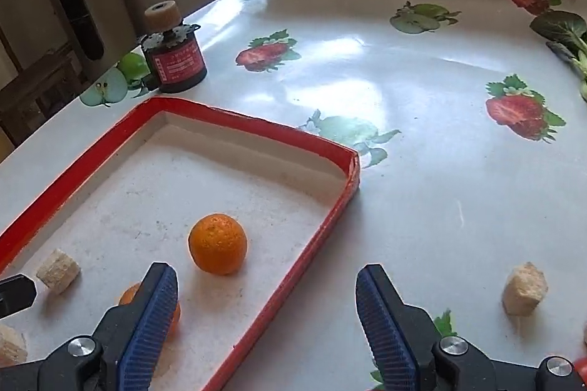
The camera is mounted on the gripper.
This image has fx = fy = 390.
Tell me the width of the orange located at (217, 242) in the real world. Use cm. 3.4 cm.
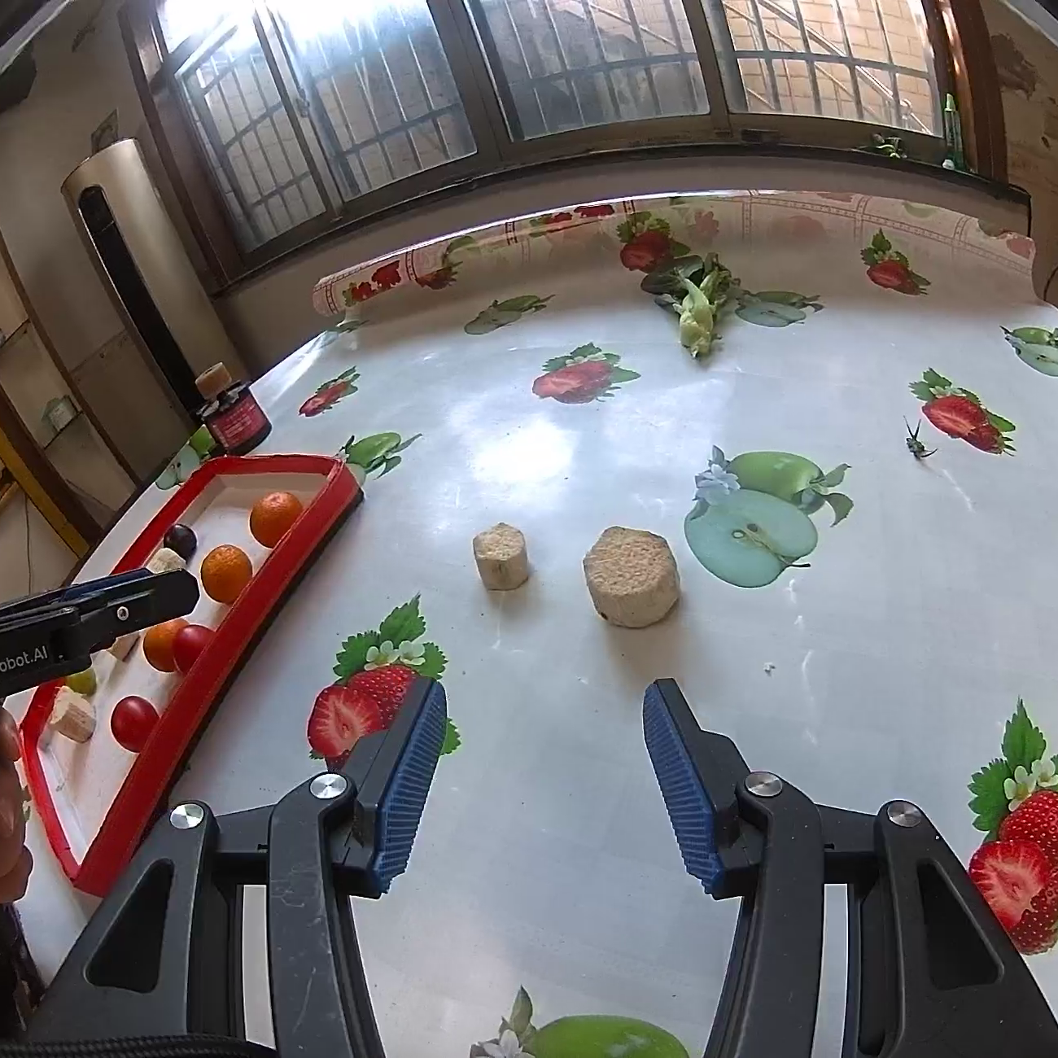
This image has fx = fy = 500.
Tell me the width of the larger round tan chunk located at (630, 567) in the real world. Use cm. 3.2 cm.
